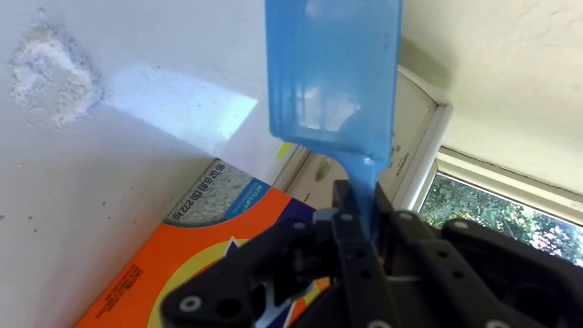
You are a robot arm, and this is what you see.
By how much does the camera's distance to pixel 410,15 exceed its distance to pixel 376,199 (cm)? Return JSON. Answer: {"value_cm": 45.0}
Estimate how far from the lens pixel 341,39 is. Use cm. Return JSON. Answer: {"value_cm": 13.9}
How far does pixel 166,115 lie from the point of view of this shot (cm)? Return JSON. Answer: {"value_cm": 24.8}
Quick one: depth of pixel 26,79 (cm)? Return JSON. Answer: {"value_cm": 16.2}
depth from camera for pixel 82,197
Use cm. Return JSON. Answer: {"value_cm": 21.5}
